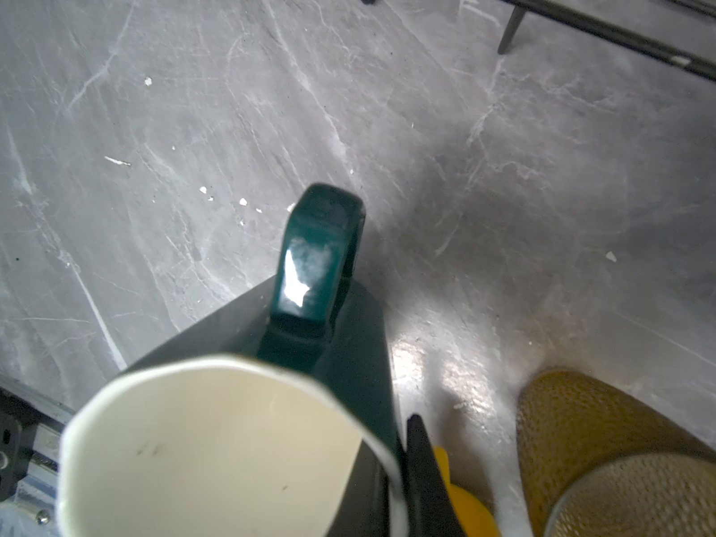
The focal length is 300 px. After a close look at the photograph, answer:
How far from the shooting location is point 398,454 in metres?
0.069

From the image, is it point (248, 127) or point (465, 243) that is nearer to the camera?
point (465, 243)

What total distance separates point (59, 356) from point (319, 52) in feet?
0.885

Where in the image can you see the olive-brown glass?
[640, 465]

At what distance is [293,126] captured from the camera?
0.587 ft

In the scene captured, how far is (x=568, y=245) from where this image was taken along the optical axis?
0.152 meters

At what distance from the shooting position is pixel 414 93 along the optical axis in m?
0.161

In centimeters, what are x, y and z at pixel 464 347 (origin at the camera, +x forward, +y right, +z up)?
(17.2, 6.3, -4.3)

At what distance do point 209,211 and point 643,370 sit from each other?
267 millimetres

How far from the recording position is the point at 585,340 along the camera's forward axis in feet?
0.510

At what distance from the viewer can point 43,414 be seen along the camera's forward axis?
0.820 feet

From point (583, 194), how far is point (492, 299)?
0.070 m

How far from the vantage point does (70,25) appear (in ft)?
0.674

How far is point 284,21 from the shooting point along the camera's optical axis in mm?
172

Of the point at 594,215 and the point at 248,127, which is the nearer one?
the point at 594,215

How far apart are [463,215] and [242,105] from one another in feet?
0.473

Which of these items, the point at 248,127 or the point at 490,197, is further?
the point at 248,127

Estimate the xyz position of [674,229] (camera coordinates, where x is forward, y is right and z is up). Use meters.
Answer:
(0.139, 0.163, 0.018)
